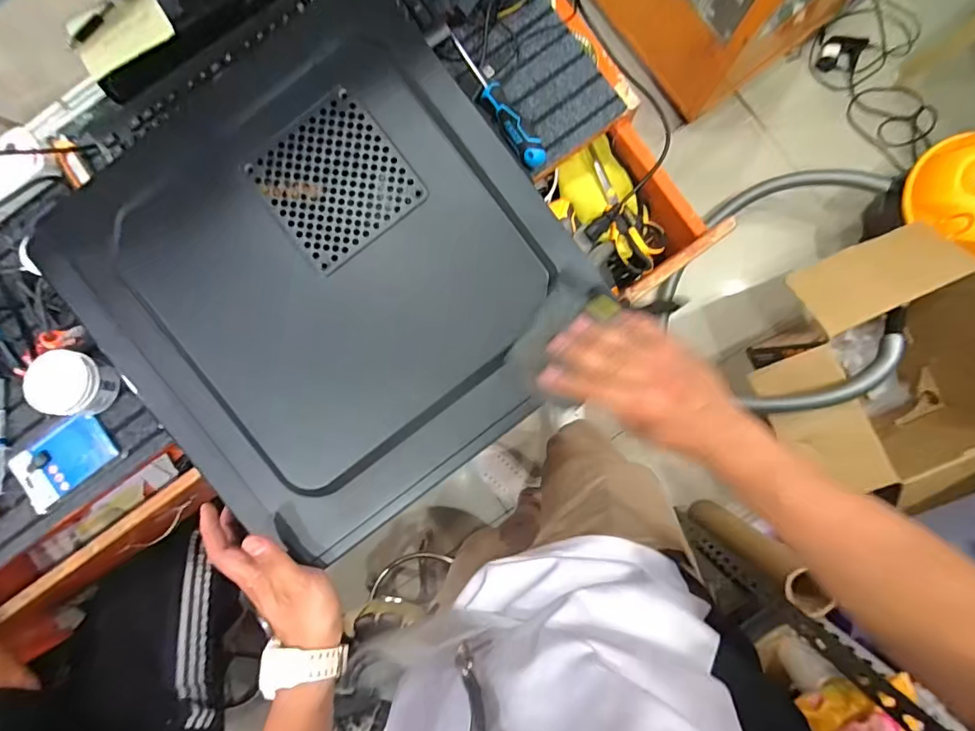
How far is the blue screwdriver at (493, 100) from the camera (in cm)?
59.9
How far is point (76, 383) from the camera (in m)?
0.57
